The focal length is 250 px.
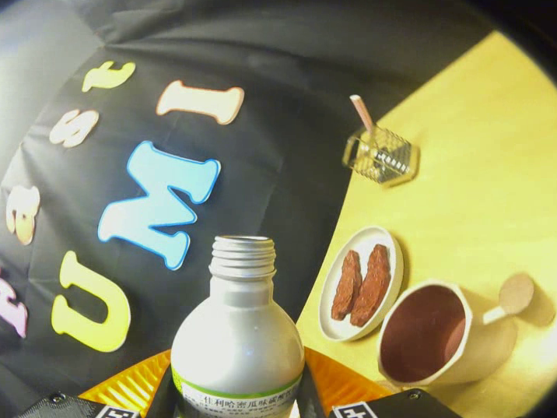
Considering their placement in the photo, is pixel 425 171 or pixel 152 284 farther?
pixel 152 284

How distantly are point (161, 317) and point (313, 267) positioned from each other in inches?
17.43

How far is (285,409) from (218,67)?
3.420 feet

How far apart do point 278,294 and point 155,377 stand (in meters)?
0.573

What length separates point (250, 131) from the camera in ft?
2.412

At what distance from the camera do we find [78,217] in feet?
2.025

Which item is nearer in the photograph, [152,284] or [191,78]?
[152,284]

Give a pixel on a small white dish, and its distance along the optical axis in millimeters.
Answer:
(362, 282), 386 millimeters

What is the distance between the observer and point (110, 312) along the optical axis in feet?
1.830

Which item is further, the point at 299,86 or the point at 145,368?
the point at 299,86

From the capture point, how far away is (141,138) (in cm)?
70.4

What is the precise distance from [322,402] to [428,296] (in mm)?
111

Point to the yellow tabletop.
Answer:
(509, 175)

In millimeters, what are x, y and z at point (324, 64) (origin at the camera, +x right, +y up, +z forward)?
(206, 654, 834)

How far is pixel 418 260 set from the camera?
1.023ft

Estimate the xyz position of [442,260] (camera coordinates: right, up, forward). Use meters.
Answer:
(0.207, -0.061, 0.265)

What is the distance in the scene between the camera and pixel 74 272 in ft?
1.878

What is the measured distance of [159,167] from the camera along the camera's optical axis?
681mm

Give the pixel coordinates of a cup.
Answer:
(436, 335)

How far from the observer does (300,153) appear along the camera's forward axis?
2.394 ft

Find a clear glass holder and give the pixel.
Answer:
(381,156)
